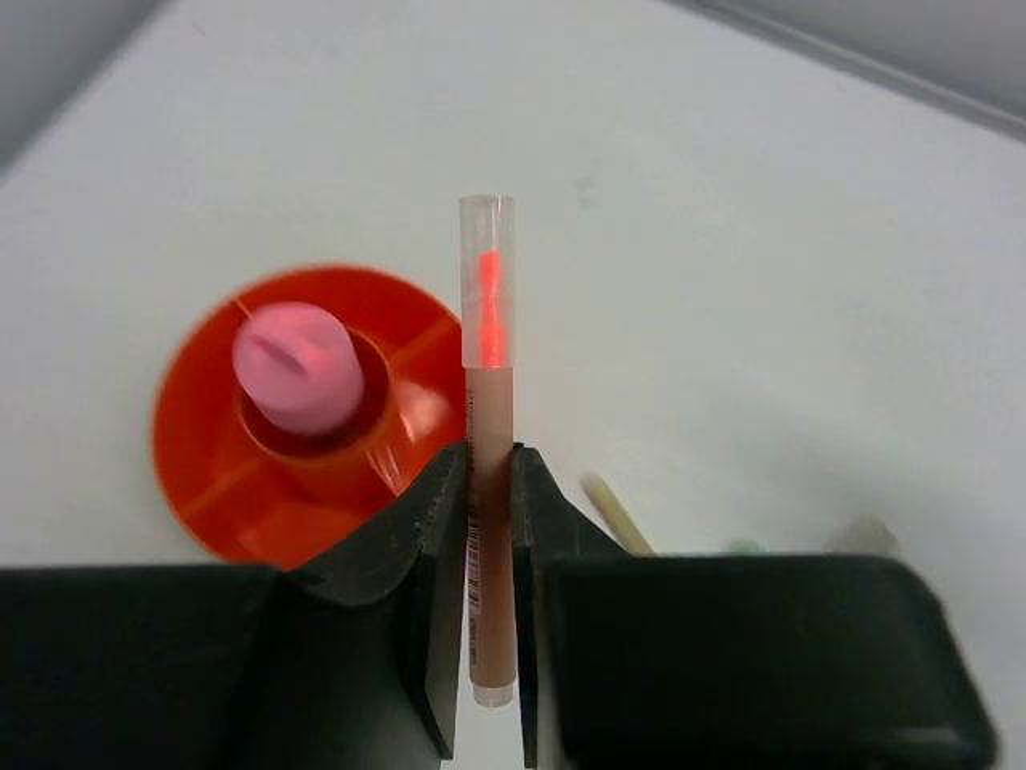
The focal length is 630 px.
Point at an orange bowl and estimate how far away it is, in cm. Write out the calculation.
Position in the image: (201, 457)
Edges: (169, 504), (441, 303)
Size in the image = sqrt((441 - 169)^2 + (504 - 303)^2) = 338 px
Real size ≈ 14.9 cm
Distance from the camera = focal length * real size / size in the image = 630 * 14.9 / 338 = 27.8 cm
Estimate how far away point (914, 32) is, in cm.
55.5
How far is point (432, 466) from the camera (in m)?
0.133
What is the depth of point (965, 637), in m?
0.369
